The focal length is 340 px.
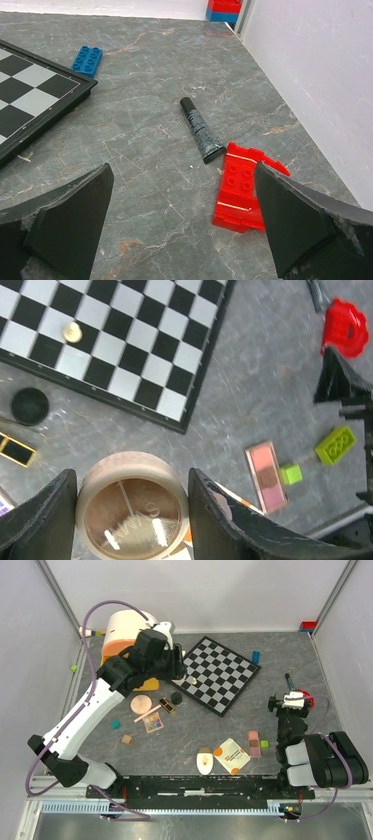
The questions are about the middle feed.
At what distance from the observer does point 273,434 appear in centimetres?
55.7

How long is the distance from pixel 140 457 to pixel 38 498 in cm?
4.8

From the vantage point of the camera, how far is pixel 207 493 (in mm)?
108

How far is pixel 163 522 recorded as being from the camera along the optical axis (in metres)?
0.137

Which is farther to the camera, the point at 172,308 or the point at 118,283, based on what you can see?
the point at 172,308

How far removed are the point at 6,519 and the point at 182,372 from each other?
40.3 centimetres

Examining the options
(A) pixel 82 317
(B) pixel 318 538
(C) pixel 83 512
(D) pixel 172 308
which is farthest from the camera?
(B) pixel 318 538

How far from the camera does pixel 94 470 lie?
5.27 inches

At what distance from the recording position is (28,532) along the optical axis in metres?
0.073

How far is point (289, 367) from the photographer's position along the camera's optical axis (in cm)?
57.7

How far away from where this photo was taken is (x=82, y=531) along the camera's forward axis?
12.8cm

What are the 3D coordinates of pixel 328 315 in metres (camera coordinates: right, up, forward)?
(0.236, 0.175, 0.609)

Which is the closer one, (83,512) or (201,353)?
(83,512)

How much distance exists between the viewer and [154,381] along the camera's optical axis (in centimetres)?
45.3

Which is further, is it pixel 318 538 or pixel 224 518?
pixel 318 538

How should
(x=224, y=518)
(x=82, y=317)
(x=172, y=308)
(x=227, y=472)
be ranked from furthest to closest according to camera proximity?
(x=227, y=472) → (x=172, y=308) → (x=82, y=317) → (x=224, y=518)

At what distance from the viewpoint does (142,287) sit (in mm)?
454

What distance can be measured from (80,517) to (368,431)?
1.351 ft

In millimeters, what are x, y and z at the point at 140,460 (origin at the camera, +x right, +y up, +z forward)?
(-19, -16, 132)

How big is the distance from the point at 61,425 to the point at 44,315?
138 mm

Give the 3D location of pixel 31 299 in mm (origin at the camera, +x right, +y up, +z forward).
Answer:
(-189, 148, 391)

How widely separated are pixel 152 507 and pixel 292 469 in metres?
0.439

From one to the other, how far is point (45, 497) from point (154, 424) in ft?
1.230
